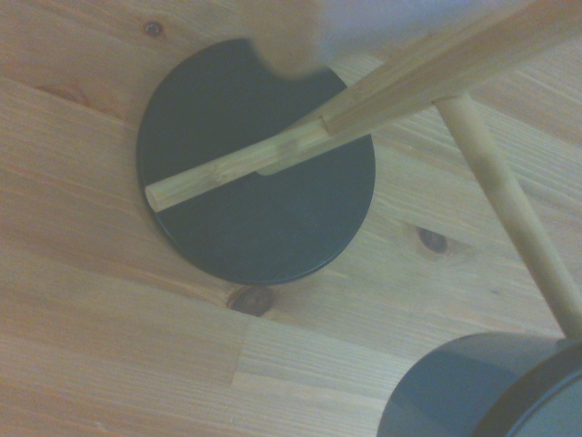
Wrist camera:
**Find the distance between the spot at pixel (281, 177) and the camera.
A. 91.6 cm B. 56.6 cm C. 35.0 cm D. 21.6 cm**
C. 35.0 cm

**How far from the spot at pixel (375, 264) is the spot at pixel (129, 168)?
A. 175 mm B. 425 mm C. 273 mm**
A. 175 mm

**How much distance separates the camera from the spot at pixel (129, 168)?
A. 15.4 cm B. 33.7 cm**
B. 33.7 cm

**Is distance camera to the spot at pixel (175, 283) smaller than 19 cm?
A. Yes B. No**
B. No

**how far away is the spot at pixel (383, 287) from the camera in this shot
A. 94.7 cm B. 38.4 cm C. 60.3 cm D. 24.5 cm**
B. 38.4 cm

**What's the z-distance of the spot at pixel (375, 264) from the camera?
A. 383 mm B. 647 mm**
A. 383 mm

